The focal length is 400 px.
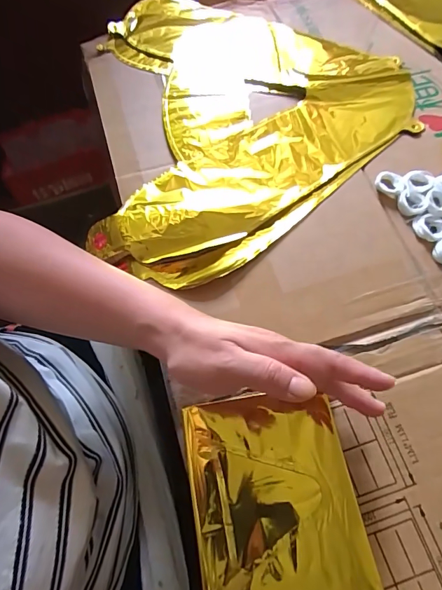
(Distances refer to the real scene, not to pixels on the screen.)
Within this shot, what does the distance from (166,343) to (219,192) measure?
0.627ft

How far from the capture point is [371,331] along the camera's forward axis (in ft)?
1.164

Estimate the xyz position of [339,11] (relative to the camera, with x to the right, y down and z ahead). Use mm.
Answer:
(162, -387, 540)

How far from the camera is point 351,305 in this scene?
362 millimetres

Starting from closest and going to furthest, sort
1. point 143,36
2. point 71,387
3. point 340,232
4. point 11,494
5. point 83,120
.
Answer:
1. point 11,494
2. point 340,232
3. point 71,387
4. point 143,36
5. point 83,120

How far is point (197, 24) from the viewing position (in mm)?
517

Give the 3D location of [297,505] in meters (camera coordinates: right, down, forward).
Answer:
(0.055, 0.151, 0.291)

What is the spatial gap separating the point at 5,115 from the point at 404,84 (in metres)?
1.009

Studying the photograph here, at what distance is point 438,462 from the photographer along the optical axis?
1.028 feet

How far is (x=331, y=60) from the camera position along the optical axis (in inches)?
19.08

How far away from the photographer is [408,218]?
0.400 metres

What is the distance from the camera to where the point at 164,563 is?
430mm

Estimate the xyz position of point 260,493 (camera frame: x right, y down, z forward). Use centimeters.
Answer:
(2.9, 14.6, 29.8)

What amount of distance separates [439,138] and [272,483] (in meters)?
0.408

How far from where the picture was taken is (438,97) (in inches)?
18.69

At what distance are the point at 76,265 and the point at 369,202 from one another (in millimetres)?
292

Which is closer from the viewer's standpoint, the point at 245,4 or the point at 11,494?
the point at 11,494

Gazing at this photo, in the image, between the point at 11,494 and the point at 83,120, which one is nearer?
the point at 11,494

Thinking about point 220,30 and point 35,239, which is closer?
point 35,239

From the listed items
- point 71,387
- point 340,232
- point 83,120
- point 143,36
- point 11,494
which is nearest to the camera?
point 11,494

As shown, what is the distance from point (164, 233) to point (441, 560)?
33.7 centimetres

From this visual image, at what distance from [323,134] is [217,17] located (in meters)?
0.239

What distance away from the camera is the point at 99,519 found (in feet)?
1.217
